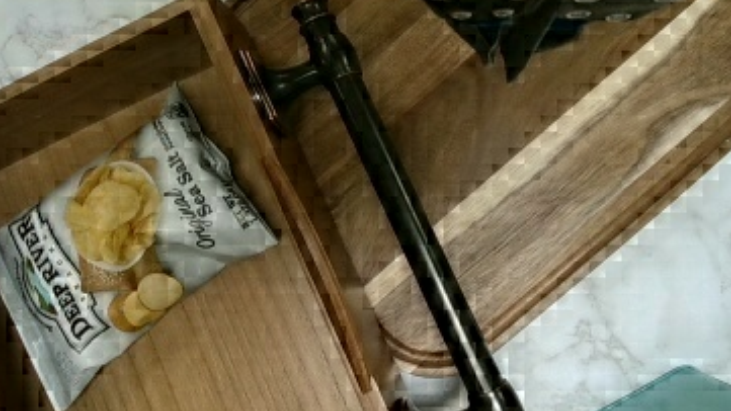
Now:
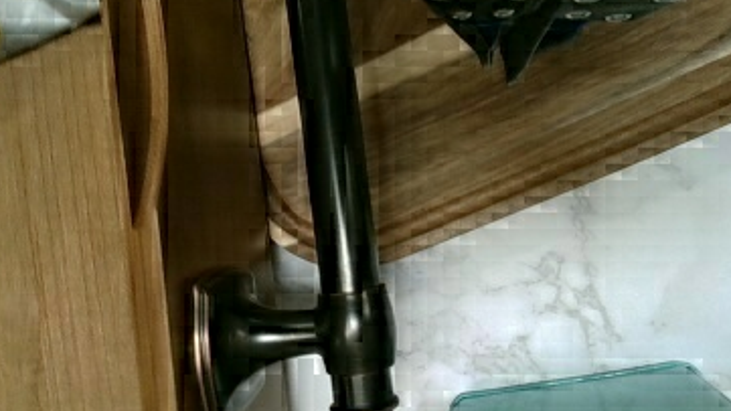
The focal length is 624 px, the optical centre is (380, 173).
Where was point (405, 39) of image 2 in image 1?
[447, 211]
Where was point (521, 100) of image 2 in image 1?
[532, 230]
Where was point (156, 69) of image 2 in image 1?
[334, 290]
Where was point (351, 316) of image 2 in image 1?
[495, 406]
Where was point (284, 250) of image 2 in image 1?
[409, 375]
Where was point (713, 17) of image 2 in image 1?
[629, 150]
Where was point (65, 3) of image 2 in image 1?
[228, 256]
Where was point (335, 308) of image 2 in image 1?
[484, 404]
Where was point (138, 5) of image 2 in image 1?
[313, 254]
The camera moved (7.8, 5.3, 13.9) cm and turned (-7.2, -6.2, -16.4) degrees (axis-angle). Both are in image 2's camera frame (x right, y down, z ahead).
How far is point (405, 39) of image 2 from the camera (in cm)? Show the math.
Match in image 1: (447, 211)
Lens distortion: small
With the camera's turn undone = (447, 211) rotated by (7.2, 6.2, 16.4) degrees = (513, 161)
Disparity in y = 161 − 39 = 122 px
Pixels from centre = 161 − 173 = -12 px
Depth = (focal length × move down − pixels from centre × move ahead) ÷ disparity = (624 × 5.3 − (-12) × 13.9) ÷ 122 = (3307.2 − (-166.8)) ÷ 122 = 3474 ÷ 122 = 28.5 cm
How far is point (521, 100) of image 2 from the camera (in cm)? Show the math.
Match in image 1: (532, 230)
Lens distortion: small
With the camera's turn undone = (532, 230) rotated by (7.2, 6.2, 16.4) degrees = (591, 204)
Disparity in y = 204 − 100 = 104 px
Pixels from centre = 204 − 173 = 31 px
Depth = (focal length × move down − pixels from centre × move ahead) ÷ disparity = (624 × 5.3 − 31 × 13.9) ÷ 104 = (3307.2 − 430.9) ÷ 104 = 2876.3 ÷ 104 = 27.7 cm
